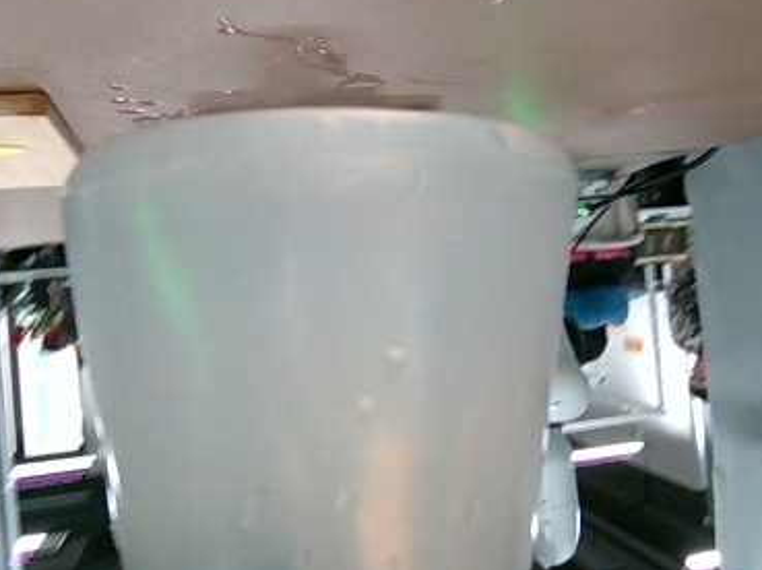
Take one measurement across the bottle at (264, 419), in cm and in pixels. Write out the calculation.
True span ≈ 6.6 cm
Opposite edges: (102, 419), (546, 419)
Span in the image = 546 − 102 = 444 px
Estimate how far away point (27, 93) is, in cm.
51.8
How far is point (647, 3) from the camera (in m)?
0.455
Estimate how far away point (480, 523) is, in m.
0.115
